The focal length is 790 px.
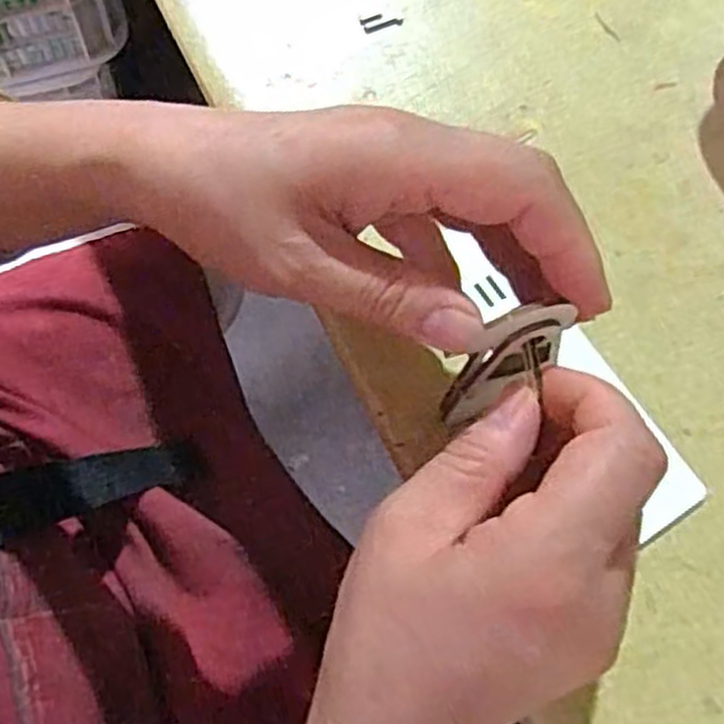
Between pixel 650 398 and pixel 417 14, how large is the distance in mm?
216

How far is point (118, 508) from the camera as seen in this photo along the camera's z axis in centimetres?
47.2

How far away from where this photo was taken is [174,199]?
24.4cm

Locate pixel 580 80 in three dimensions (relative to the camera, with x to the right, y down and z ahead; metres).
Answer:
(0.107, -0.142, 0.396)

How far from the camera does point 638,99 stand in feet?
1.30

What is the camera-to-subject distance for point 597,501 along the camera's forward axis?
23.0 centimetres

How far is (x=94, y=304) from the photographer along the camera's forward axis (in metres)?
0.54

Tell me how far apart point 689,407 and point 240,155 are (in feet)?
0.74

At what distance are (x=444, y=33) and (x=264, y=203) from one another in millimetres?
209

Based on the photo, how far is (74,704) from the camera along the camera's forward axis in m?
0.38

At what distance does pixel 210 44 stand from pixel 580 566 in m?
0.29

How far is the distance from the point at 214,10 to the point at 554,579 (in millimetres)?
304

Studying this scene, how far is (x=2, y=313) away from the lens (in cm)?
50.1

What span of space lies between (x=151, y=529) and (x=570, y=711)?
0.26 m

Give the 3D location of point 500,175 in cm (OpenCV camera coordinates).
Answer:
(4.0, -5.7, 23.9)

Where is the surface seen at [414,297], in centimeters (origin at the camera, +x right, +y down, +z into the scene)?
(1.5, -2.2, 25.2)

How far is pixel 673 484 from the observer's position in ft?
1.14

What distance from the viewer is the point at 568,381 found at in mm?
264
